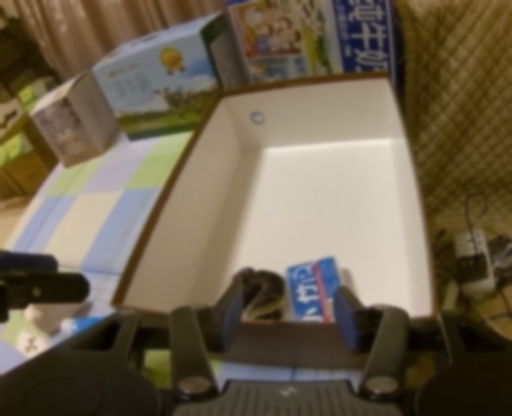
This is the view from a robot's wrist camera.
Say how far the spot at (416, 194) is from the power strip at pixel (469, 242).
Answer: I'd say 449 mm.
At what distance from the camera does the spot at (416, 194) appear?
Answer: I'd estimate 243 mm.
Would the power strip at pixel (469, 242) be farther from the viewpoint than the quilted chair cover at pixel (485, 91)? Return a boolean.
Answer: true
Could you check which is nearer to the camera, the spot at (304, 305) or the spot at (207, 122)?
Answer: The spot at (304, 305) is closer.
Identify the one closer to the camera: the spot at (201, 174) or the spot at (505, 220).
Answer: Looks like the spot at (201, 174).
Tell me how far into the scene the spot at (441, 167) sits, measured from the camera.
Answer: I'd estimate 596 mm.
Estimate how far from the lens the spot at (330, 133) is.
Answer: The camera is 470 mm from the spot at (330, 133).
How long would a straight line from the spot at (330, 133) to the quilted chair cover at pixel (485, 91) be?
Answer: Roughly 338 mm in a straight line.
